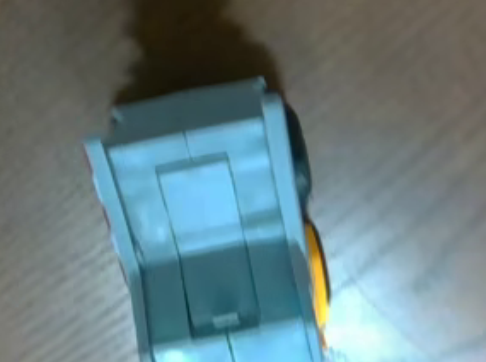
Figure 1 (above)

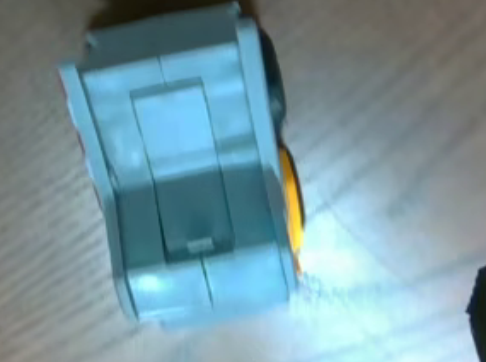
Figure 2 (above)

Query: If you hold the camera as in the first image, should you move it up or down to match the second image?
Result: down
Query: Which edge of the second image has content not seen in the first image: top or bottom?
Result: bottom
